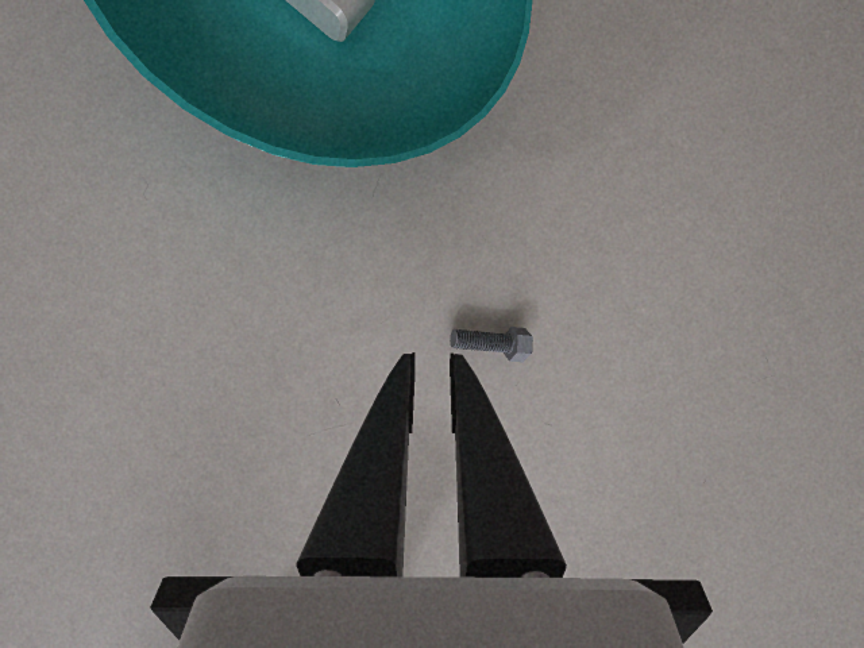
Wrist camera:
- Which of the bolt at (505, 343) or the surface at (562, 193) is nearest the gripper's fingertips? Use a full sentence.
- Comparing the bolt at (505, 343) with the surface at (562, 193), the fingertips are nearer to the bolt at (505, 343).
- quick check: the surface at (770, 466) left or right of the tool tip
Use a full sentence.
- To bring the tool in line with the surface at (770, 466), nudge it right.
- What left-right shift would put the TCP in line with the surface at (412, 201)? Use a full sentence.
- The left/right displacement of the surface at (412, 201) relative to the tool tip is 0.4 inches to the left.
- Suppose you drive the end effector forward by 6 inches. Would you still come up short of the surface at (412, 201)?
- No
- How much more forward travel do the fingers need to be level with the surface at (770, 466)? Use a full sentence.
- The approach depth from the fingertips to the surface at (770, 466) is about 2.9 inches.
